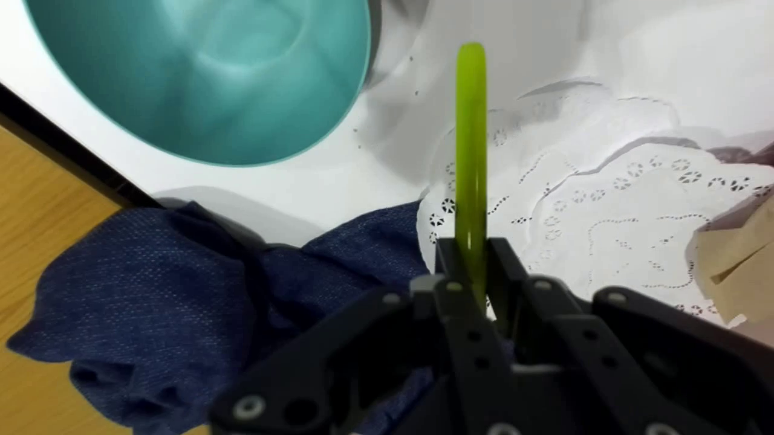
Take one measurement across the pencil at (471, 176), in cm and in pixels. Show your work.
Actual span ~ 1.1 cm
Edge pixels: (455, 176), (487, 176)
Apparent span = 487 - 455 = 32 px
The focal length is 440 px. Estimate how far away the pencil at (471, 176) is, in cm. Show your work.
Depth = focal length * actual span / apparent span = 440 * 1.1 / 32 = 15.1 cm
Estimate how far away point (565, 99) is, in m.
0.341
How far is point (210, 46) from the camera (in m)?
0.298
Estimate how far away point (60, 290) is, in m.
0.314
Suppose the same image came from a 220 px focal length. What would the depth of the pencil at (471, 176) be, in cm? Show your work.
Depth = focal length * actual span / apparent span = 220 * 1.1 / 32 = 7.6 cm
